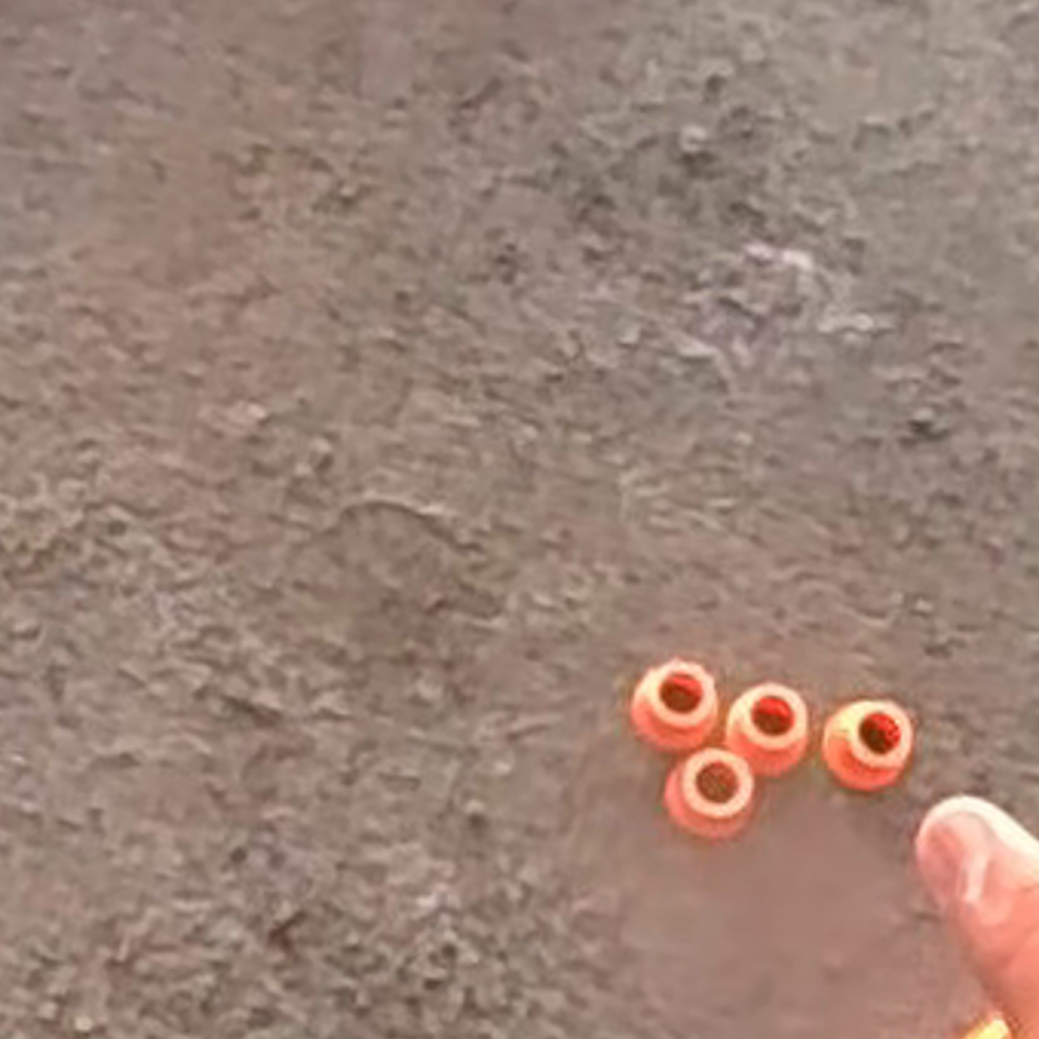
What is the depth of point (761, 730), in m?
0.72
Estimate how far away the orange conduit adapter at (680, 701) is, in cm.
73.5
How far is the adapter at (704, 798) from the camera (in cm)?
72.8
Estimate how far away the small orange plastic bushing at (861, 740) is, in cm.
73.4
